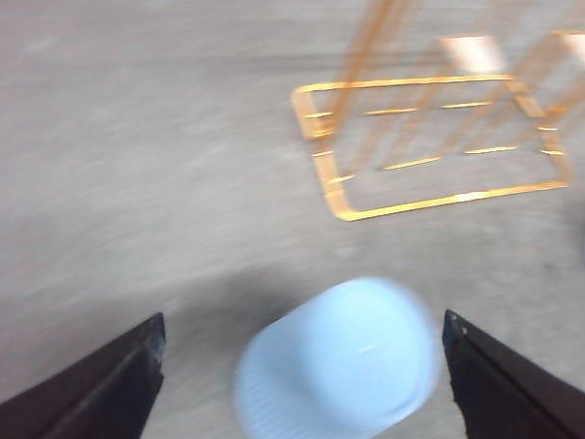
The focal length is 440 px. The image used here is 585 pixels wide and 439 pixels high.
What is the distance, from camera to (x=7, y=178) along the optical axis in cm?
29.5

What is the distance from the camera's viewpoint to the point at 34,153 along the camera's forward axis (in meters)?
0.31

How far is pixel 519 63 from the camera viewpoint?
465 mm

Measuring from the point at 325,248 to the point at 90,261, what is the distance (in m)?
0.16

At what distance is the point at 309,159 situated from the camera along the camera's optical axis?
352 mm

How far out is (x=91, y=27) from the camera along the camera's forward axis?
0.37 m

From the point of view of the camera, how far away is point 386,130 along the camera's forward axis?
1.257 feet

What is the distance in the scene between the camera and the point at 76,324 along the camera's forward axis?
0.863 feet

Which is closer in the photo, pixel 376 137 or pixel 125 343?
pixel 125 343

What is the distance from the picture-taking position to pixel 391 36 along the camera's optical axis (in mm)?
442

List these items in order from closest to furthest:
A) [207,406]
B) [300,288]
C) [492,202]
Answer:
[207,406] < [300,288] < [492,202]

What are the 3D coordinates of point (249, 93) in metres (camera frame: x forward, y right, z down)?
(0.371, -0.036, -0.106)

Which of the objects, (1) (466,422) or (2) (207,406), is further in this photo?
(2) (207,406)

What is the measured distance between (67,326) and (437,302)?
0.796 feet

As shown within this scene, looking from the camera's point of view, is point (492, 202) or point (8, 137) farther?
point (492, 202)

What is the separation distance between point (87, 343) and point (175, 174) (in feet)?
0.41

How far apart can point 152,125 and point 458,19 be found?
351 millimetres

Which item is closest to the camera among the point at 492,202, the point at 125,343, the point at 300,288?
the point at 125,343

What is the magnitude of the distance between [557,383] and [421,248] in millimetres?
253

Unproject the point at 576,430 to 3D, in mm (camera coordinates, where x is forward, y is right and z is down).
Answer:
(71, 47, 35)

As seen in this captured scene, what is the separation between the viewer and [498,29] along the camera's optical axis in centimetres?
48.5

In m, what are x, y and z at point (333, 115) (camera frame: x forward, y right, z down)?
(0.329, 0.031, -0.078)

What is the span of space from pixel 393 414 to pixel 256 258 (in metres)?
0.16
